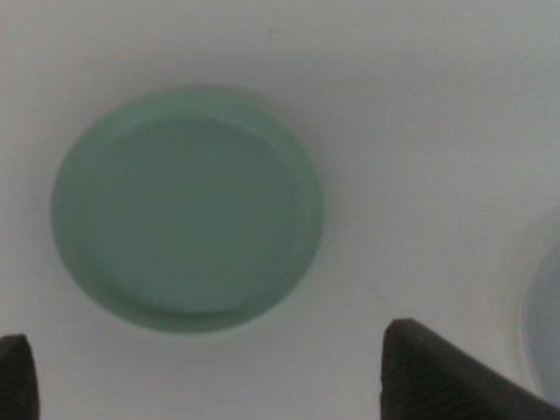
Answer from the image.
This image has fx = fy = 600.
> Determine whether the green bowl at x=185, y=210 is wider than 8.3 centimetres. Reply YES or NO.
YES
> Looking at this photo, what's the depth of the green bowl at x=185, y=210 in centimetres? Tell me briefly.
41.6 centimetres or so.
